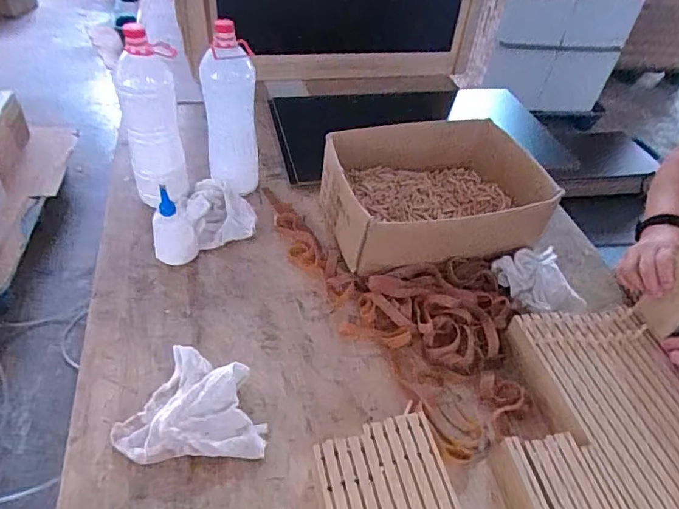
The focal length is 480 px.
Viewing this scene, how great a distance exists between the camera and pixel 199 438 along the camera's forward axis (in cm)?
57.5

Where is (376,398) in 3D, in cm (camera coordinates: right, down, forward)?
(5.1, 19.6, 66.0)

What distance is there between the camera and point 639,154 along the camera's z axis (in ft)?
7.176

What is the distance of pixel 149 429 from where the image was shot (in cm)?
58.2

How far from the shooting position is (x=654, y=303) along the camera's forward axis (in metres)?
0.690

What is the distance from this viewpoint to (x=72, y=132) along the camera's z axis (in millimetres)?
2130

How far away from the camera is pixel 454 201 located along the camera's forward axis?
93.9cm

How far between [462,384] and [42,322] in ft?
4.946

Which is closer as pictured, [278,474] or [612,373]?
[278,474]

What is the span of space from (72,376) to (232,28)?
128.0cm

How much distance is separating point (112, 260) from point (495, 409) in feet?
2.086

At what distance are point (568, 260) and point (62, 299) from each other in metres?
1.612

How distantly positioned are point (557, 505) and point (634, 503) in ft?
0.288

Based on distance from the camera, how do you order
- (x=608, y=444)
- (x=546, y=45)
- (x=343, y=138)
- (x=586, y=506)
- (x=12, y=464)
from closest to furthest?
1. (x=586, y=506)
2. (x=608, y=444)
3. (x=343, y=138)
4. (x=12, y=464)
5. (x=546, y=45)

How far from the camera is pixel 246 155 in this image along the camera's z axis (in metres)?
0.918

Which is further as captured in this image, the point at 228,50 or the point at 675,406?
the point at 228,50

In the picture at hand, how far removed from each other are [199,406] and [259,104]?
31.15 inches

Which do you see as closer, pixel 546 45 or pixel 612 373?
pixel 612 373

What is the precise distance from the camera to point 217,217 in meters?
0.872

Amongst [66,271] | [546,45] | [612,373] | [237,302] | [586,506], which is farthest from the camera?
[546,45]

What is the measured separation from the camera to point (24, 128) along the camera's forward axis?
206.8 cm

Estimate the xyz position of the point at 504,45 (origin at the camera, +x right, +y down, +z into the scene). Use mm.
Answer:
(836, -1060, 2452)

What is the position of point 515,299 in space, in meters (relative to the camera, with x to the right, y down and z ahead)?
(0.289, 0.074, 0.792)
